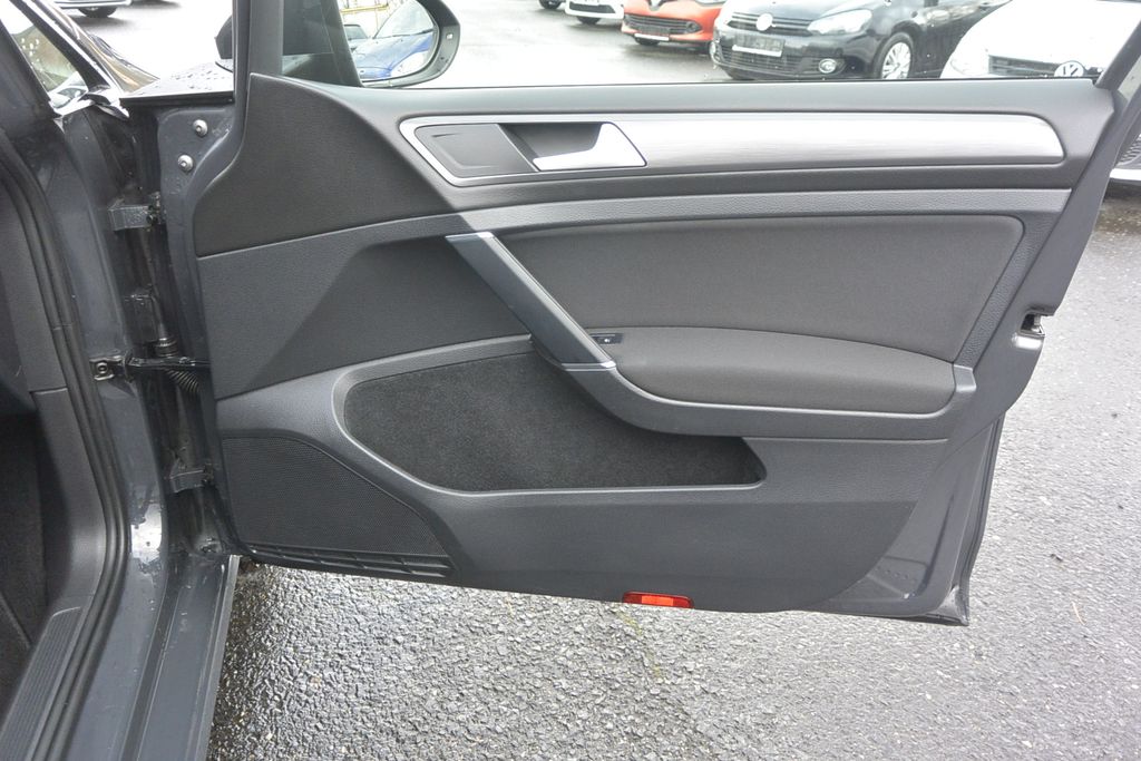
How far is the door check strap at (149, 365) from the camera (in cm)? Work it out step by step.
Edges: (91, 368), (207, 363)
Real size ≈ 15.3 cm
Size in the image = √((207 − 91)² + (368 − 363)²) = 116 px
Focal length ≈ 860 px
Depth = focal length × real size ÷ size in the image = 860 × 15.3 ÷ 116 = 113.4 cm
